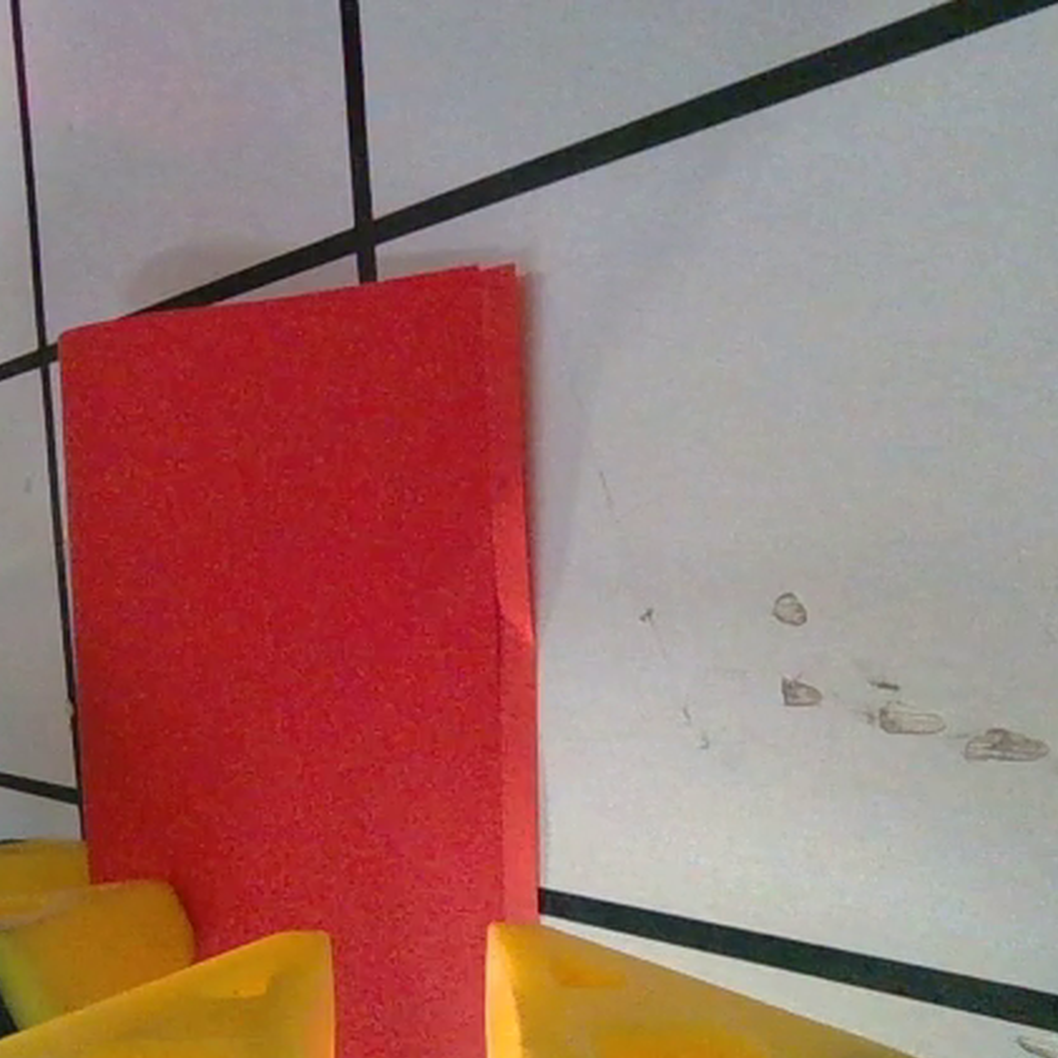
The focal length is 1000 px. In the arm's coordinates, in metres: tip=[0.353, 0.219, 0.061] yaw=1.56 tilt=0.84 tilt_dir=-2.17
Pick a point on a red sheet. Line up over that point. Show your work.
Red sheet: at (297, 471)
Where the gripper would land: (661, 864)
Gap right in the image ≈ -0.057 m
Gap up in the image ≈ 0.054 m
Image right, in the arm's axes = (cos(yaw), sin(yaw)) = (cos(1.56), sin(1.56)) = (0.011, 1.000)
Image up, in the arm's axes = (-sin(yaw), cos(yaw)) = (-1.000, 0.011)
Move = gap right × image right + gap up × image up = -0.057 × (0.011, 1.000) + 0.054 × (-1.000, 0.011) = (-0.055, -0.056) m
Target = tip + move = (0.353, 0.219) + (-0.055, -0.056) = (0.298, 0.163) m
Distance to move = √((-0.055)² + (-0.056)²) = 0.078 m
Lined up before moving (within 0.02 m)? 0.078 ≥ 0.02, so no
